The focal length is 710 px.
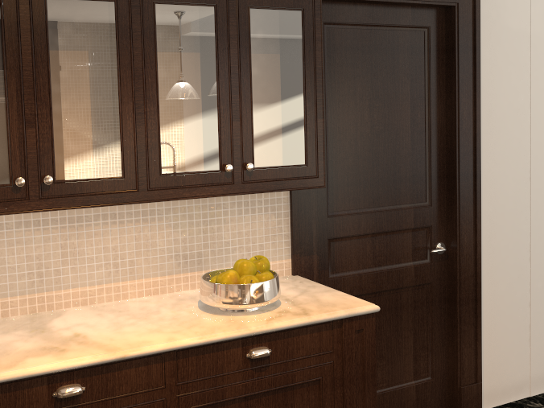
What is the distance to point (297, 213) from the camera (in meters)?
3.26

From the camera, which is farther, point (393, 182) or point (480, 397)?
point (480, 397)

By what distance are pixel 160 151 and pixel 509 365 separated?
2.50 metres

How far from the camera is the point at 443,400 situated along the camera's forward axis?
12.9ft

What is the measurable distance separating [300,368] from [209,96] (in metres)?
1.07

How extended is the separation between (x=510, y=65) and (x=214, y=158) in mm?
1959

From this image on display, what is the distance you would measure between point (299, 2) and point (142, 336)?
1.44 metres

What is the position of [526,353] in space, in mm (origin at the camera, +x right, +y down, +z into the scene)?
(1446, 847, 4101)

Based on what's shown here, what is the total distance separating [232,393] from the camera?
2525 mm

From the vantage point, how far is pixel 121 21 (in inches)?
98.8

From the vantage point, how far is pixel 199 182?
271 cm

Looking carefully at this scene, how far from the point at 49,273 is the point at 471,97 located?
2.28m

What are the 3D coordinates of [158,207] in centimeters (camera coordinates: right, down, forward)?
(-47, 1, 296)

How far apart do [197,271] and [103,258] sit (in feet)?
1.37

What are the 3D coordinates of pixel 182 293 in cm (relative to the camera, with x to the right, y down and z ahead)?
(-38, 38, 302)

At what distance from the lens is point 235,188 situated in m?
2.79

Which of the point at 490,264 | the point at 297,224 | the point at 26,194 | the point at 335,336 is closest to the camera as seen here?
the point at 26,194

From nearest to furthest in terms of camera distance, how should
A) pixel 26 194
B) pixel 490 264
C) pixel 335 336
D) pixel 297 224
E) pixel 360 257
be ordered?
1. pixel 26 194
2. pixel 335 336
3. pixel 297 224
4. pixel 360 257
5. pixel 490 264

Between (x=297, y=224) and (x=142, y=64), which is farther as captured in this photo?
(x=297, y=224)

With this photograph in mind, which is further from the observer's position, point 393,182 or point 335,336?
point 393,182

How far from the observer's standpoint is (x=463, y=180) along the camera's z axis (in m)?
3.74

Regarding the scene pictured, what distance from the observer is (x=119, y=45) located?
2514mm

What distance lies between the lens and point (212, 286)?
267 cm
